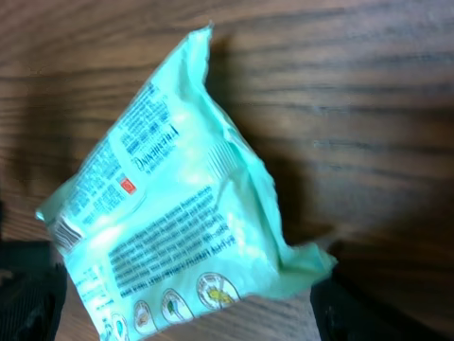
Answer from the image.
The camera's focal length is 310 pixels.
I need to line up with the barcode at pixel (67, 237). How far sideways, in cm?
left: 5.0 cm
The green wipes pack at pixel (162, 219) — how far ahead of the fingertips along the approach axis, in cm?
1.0 cm
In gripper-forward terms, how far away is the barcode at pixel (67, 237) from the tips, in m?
0.030 m
